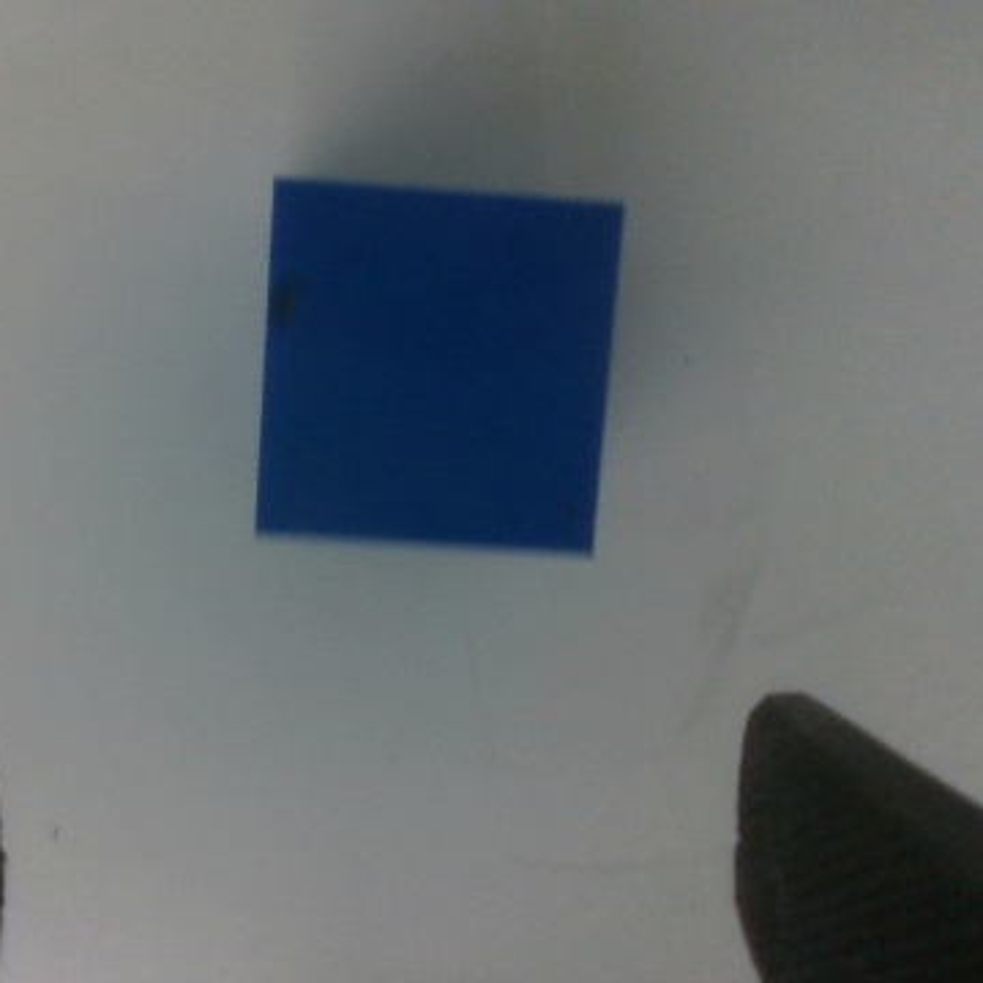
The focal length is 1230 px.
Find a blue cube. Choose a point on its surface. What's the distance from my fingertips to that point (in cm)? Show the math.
Where the fingertips would meet: at (390, 795), depth ≈ 11.9 cm
Blue cube: at (435, 361), depth ≈ 17.0 cm
Forward = object depth − fingertip depth = 17.0 − 11.9 = 5.1 cm
Right of the fingertips ≈ 0.8 cm
Down from the fingertips ≈ -4.7 cm
Straight-line distance = √(forward² + right² + down²) = √(5.1² + 0.8² + (-4.7)²) = 7.0 cm
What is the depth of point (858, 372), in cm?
22.4
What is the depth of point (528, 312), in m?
0.169
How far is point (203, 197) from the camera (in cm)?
21.7
